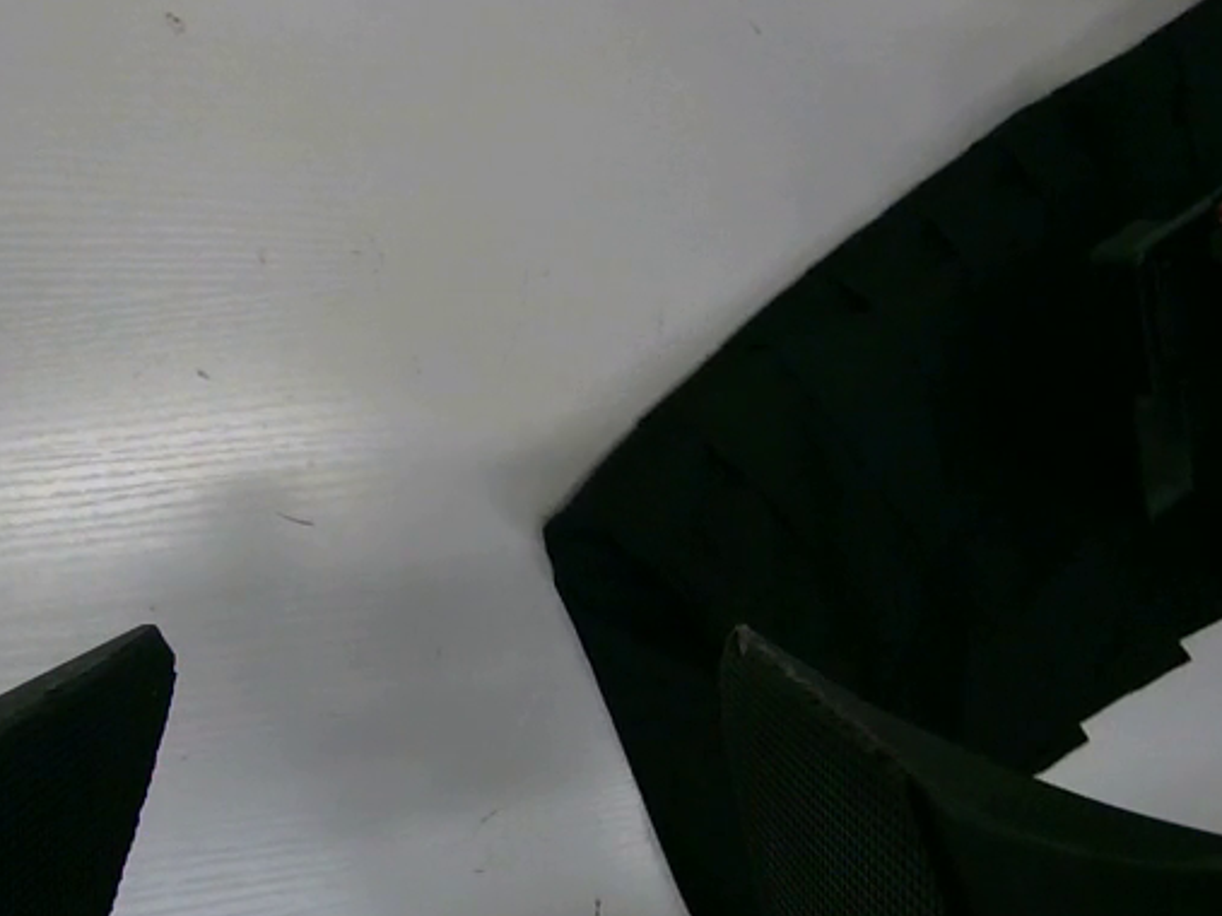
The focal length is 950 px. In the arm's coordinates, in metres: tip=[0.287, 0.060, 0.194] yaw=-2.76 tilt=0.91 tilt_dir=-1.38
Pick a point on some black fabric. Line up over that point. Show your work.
Black fabric: at (893, 480)
Where the gripper would land: (340, 587)
Offset right in the picture ~ 0.217 m
Offset up in the picture ~ 0.041 m
Picture right, in the arm's axes = (cos(yaw), sin(yaw)) = (cos(-2.76), sin(-2.76)) = (-0.928, -0.372)
Picture up, in the arm's axes = (-sin(yaw), cos(yaw)) = (0.372, -0.928)
Move = offset right * picture right + offset up * picture up = 0.217 * (-0.928, -0.372) + 0.041 * (0.372, -0.928) = (-0.186, -0.119) m
Target = tip + move = (0.287, 0.060) + (-0.186, -0.119) = (0.101, -0.059) m
Distance to move = sqrt((-0.186)**2 + (-0.119)**2) = 0.221 m
Lined up already (within 0.02 m)? 0.221 >= 0.02, so no
